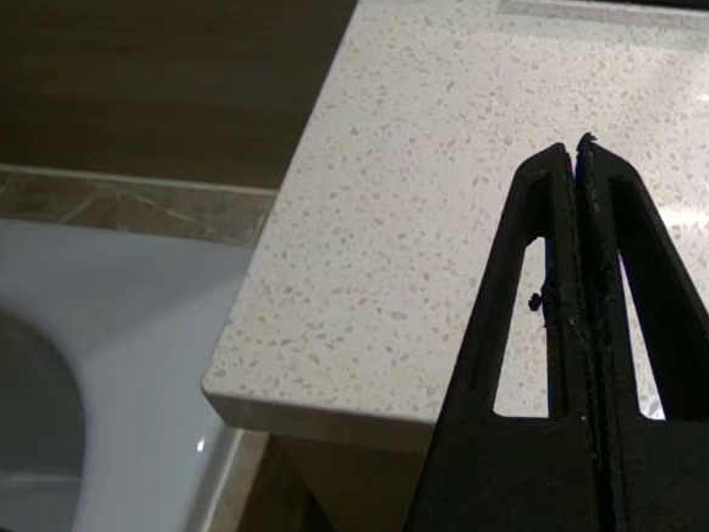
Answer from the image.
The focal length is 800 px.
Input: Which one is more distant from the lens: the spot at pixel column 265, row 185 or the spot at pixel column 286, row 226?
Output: the spot at pixel column 265, row 185
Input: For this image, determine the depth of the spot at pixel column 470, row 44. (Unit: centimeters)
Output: 45.3 centimetres
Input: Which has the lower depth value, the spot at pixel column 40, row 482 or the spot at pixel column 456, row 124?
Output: the spot at pixel column 456, row 124
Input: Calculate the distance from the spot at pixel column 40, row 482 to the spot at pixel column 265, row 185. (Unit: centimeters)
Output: 52.1 centimetres
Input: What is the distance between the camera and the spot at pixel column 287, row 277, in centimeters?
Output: 38.1 centimetres
